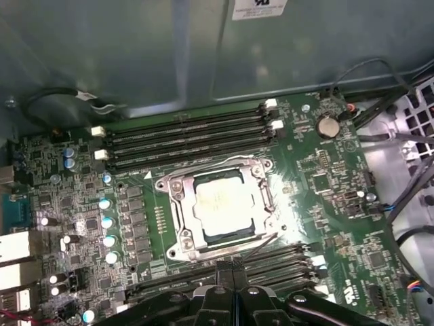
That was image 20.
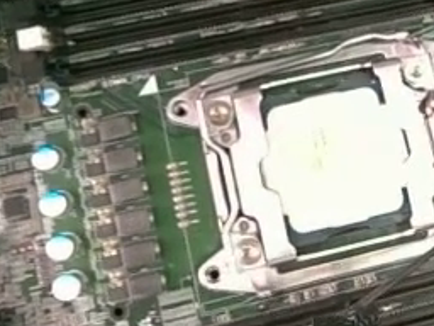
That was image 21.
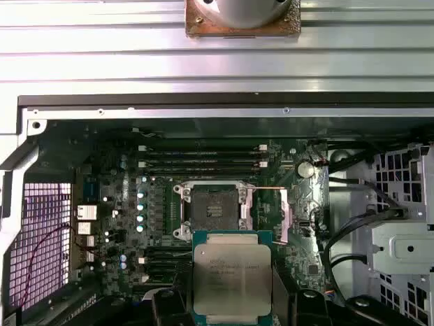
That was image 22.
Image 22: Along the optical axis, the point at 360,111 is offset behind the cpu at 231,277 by 51 millimeters.
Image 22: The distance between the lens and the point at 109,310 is 97 millimeters.
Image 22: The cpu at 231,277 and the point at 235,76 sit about 290 millimeters from each other.
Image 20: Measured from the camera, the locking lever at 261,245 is 220 millimeters away.
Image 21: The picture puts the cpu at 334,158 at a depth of 222 millimeters.
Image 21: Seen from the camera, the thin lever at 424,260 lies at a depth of 225 millimeters.
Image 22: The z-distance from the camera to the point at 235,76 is 378 millimeters.
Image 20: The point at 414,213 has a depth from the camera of 259 millimeters.
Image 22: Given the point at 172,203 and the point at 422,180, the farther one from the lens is the point at 172,203.
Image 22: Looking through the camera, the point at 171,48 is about 382 millimeters away.
